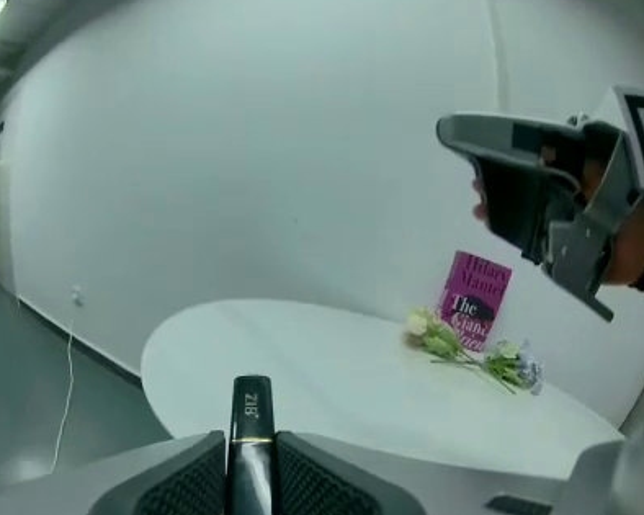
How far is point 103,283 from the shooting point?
2.928ft

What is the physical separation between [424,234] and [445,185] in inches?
5.68

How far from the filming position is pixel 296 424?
8.95 inches

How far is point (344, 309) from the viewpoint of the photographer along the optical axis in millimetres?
731

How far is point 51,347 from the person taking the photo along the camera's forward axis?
34.51 inches

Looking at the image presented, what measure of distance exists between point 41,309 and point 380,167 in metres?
2.242

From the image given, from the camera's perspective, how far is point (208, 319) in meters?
0.421

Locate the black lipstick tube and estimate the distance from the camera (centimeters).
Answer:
[254, 411], 10.2 centimeters

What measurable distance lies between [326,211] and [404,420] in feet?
1.871

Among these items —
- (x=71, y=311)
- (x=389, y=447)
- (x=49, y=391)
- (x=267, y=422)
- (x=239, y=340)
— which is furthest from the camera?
(x=71, y=311)

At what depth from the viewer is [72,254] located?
3.030 ft

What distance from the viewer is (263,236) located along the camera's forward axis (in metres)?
0.765

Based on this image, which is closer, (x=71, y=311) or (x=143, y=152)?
(x=143, y=152)

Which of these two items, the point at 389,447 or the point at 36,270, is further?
the point at 36,270

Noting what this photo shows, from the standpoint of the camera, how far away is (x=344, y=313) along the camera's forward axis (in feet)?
2.272

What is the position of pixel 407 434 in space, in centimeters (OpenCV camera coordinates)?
(11.9, 20.7, 26.1)

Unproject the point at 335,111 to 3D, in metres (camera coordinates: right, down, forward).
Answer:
(0.056, -0.420, 0.714)

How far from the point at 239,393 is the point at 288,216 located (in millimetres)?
674
